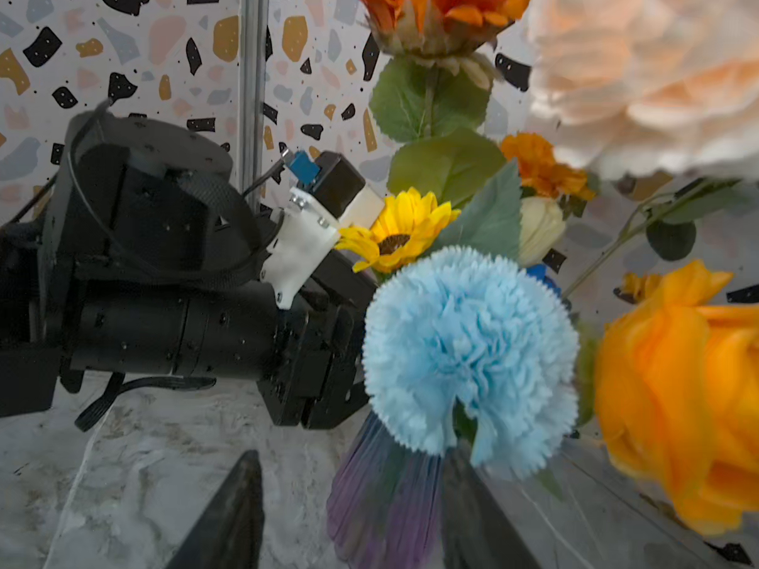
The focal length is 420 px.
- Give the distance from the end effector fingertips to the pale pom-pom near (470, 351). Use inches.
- 2.4 inches away.
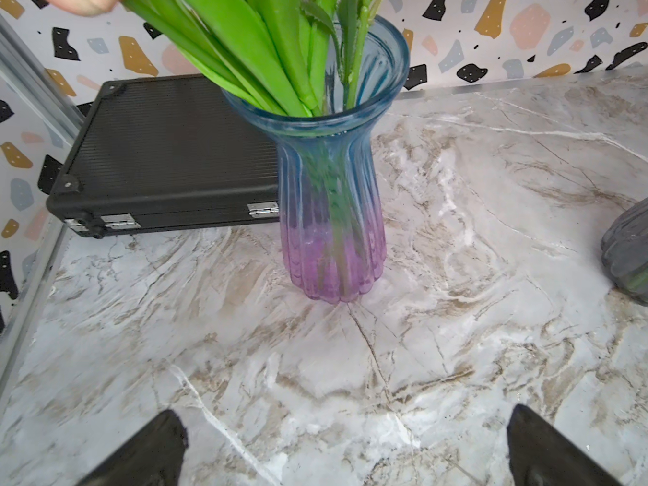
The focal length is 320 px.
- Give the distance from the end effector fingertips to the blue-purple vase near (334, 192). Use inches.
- 5.7 inches away.
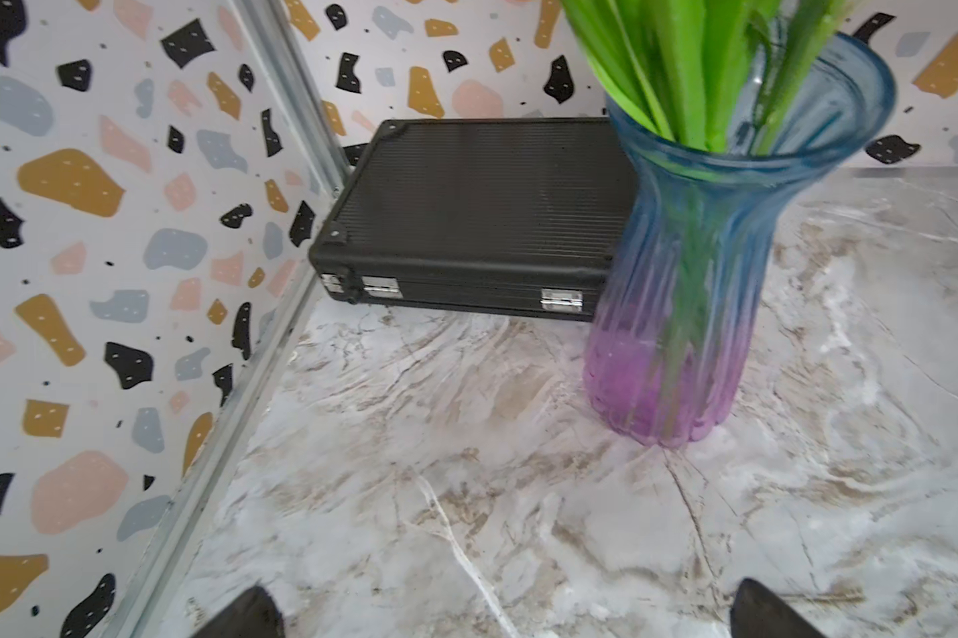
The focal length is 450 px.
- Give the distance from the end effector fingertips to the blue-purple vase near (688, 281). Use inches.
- 6.7 inches away.
